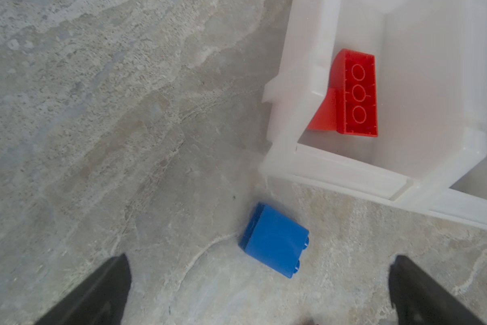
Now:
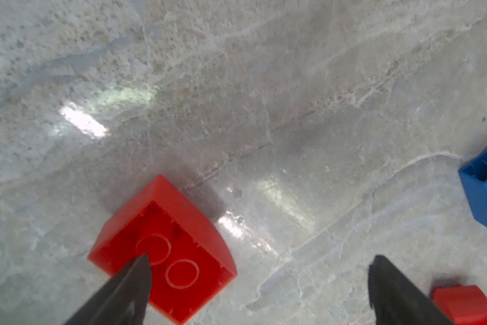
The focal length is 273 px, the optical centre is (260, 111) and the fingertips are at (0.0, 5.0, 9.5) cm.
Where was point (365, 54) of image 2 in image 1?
[97, 217]
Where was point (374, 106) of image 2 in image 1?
[128, 246]
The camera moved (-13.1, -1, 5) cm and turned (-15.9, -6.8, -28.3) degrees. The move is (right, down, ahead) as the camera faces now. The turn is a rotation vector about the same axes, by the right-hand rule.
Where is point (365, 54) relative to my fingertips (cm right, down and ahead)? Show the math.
In image 1: (97, 217)
Lens distortion: small
Corrected for the turn = (97, 217) rotated by (15.9, 6.8, 28.3) degrees = (131, 63)
Disparity in x = 131 - 365 = -234 px
Pixels from centre = 131 - 260 = -129 px
Depth = (focal length * move right - pixels from centre * move ahead) / disparity = (273 * (-13.1) - (-129) * 5) / (-234) = (-3576.3 - (-645)) / (-234) = -2931.3 / (-234) = 12.5 cm
Right of the camera ~ 4.9 cm
Down from the camera ~ -2.4 cm
From the fingertips = (right, down, depth) - fingertips = (4.9, -2.4, 12.5) - (0.0, 5.0, 9.5) = (4.9, -7.4, 3.0) cm
Between the fingers? no
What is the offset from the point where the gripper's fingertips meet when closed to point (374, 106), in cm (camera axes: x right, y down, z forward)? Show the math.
In image 1: (128, 246)
Lens distortion: small
Corrected for the turn = (128, 246) rotated by (15.9, 6.8, 28.3) degrees = (146, 99)
Disparity in x = 146 - 374 = -228 px
Pixels from centre = 146 - 260 = -114 px
Depth = (focal length * move right - pixels from centre * move ahead) / disparity = (273 * (-13.1) - (-114) * 5) / (-228) = (-3576.3 - (-570)) / (-228) = -3006.3 / (-228) = 13.2 cm
Right of the camera = (x - centre x) * depth / focal length = (374 - 260) * 13.2 / 273 = 5.5 cm
Down from the camera = (y - centre y) * depth / focal length = (106 - 111) * 13.2 / 273 = -0.2 cm
From the fingertips = (right, down, depth) - fingertips = (5.5, -0.2, 13.2) - (0.0, 5.0, 9.5) = (5.5, -5.2, 3.7) cm
Between the fingers? no
